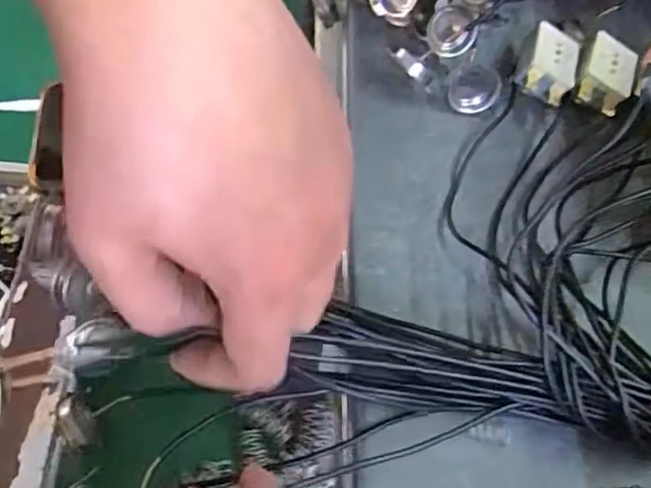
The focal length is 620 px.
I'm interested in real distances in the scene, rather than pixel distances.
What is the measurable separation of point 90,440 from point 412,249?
0.557ft

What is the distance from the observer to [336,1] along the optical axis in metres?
0.39

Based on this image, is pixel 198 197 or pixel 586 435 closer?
pixel 198 197

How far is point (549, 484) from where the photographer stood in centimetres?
25.7

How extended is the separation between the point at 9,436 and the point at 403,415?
0.573ft

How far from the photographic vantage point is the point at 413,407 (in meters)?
0.26

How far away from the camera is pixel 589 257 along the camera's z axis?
30.4 cm

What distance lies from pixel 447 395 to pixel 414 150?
135mm

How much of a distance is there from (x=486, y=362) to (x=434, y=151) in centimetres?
12.4

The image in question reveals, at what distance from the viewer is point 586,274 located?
0.31 m

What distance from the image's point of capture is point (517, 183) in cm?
33.1

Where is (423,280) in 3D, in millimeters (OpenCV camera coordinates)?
(47, 17, 298)

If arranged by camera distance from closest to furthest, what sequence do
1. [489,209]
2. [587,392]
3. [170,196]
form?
[170,196]
[587,392]
[489,209]

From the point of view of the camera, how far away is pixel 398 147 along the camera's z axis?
334mm

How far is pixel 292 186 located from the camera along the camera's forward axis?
163 millimetres

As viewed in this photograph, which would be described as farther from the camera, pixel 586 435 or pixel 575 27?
pixel 575 27

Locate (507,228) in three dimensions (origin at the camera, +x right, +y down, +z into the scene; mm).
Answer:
(93, -8, 316)

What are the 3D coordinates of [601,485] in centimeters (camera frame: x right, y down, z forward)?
(11.5, 10.1, 25.9)

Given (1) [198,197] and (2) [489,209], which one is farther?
(2) [489,209]

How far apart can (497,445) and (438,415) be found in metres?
0.03

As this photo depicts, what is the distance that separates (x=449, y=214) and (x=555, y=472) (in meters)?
0.13

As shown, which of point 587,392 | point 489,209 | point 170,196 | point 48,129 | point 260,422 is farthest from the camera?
point 48,129

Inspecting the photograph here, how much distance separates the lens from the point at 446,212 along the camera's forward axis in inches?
12.48
